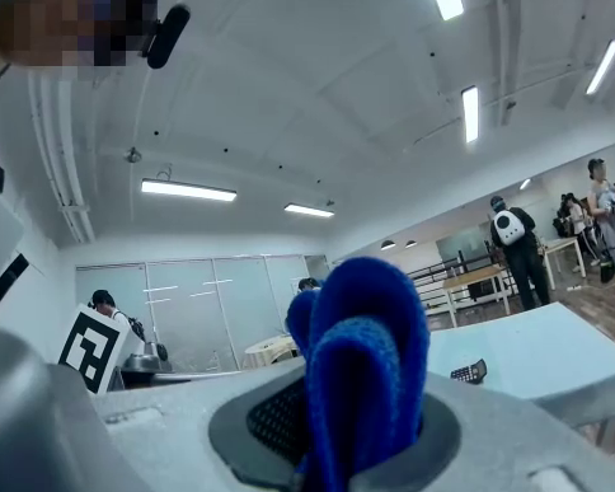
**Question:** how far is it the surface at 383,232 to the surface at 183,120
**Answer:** approx. 4.37 meters

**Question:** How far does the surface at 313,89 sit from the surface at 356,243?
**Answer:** approx. 3.61 meters

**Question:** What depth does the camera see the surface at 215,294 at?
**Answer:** approx. 3.06 meters

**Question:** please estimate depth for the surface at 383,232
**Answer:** approx. 4.42 meters

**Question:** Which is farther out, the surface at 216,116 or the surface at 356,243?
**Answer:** the surface at 356,243

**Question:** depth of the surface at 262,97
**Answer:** approx. 2.17 meters

